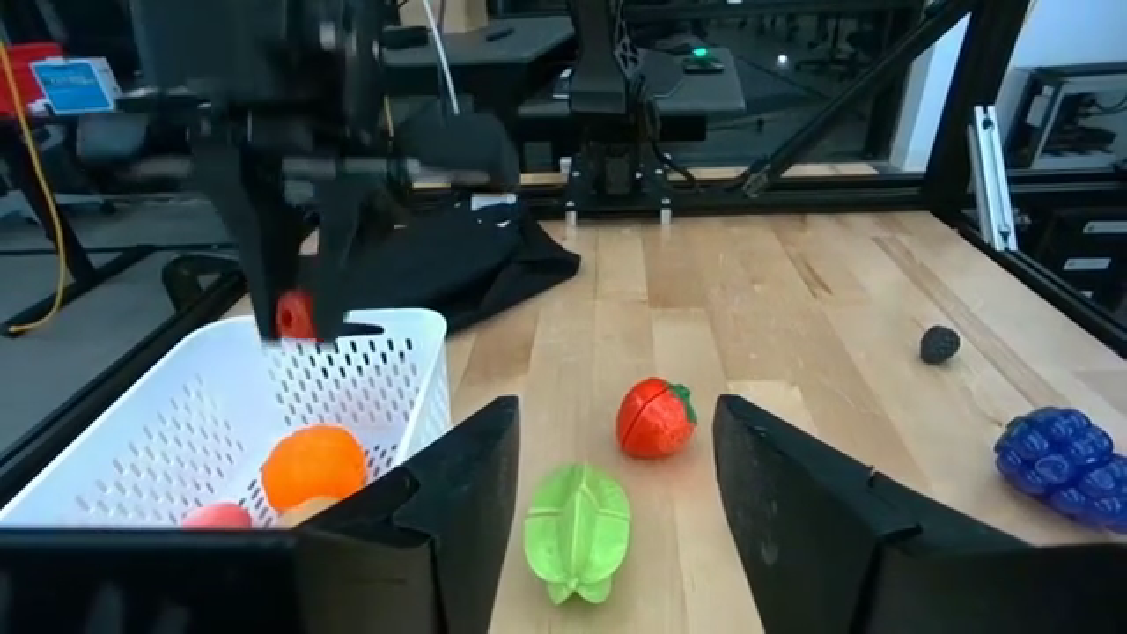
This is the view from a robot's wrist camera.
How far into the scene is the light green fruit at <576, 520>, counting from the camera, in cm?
25.5 centimeters
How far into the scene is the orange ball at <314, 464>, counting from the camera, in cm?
29.4 centimeters
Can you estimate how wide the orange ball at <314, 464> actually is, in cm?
5.2 centimeters
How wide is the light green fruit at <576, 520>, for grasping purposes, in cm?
4.7 centimeters
